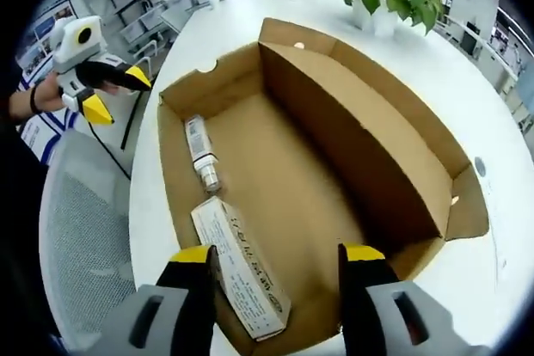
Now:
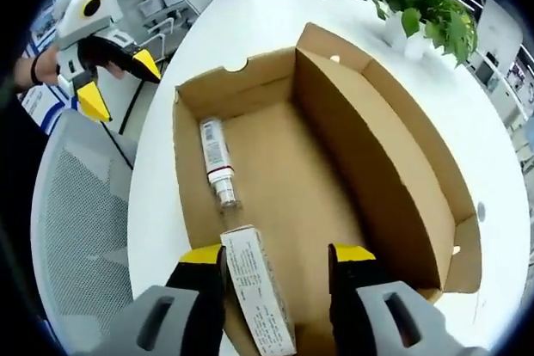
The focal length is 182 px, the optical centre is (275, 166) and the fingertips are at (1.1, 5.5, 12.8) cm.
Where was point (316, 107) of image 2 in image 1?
[284, 90]
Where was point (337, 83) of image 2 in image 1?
[302, 67]
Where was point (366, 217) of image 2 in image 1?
[351, 184]
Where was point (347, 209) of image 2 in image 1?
[330, 180]
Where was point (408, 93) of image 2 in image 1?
[379, 65]
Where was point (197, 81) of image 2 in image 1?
[176, 85]
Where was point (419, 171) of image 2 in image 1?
[402, 137]
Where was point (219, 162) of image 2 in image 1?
[202, 151]
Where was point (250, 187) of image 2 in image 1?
[235, 172]
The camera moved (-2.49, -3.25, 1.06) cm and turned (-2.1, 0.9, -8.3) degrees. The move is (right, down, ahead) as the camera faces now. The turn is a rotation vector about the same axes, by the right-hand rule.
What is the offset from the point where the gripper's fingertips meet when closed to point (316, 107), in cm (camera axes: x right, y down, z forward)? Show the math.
Same point in image 1: (284, 90)
Lens distortion: small
Corrected for the turn = (284, 90) rotated by (2.1, -0.9, 8.3) degrees = (293, 84)
Disparity in x = 293 - 316 = -23 px
Pixels from centre = 293 - 275 = 18 px
Depth = (focal length * move right - pixels from centre * move ahead) / disparity = (182 * (-2.49) - 18 * 1.06) / (-23) = (-453.18 - 19.08) / (-23) = -472.26 / (-23) = 20.5 cm
Right of the camera ~ 4.8 cm
Down from the camera ~ -7.2 cm
Offset = (right, down, depth) - fingertips = (4.8, -7.2, 20.5) - (1.1, 5.5, 12.8) = (3.7, -12.7, 7.7) cm
Is that point where the fingertips would close? no
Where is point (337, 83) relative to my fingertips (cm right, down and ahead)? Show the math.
Same point in image 1: (302, 67)
Lens distortion: too large to triangulate
Estimated depth ~ 15.5 cm
Right of the camera ~ 5.9 cm
Down from the camera ~ -8.0 cm
Offset = (right, down, depth) - fingertips = (5.9, -8.0, 15.5) - (1.1, 5.5, 12.8) = (4.8, -13.5, 2.7) cm
Is that point where the fingertips would close? no
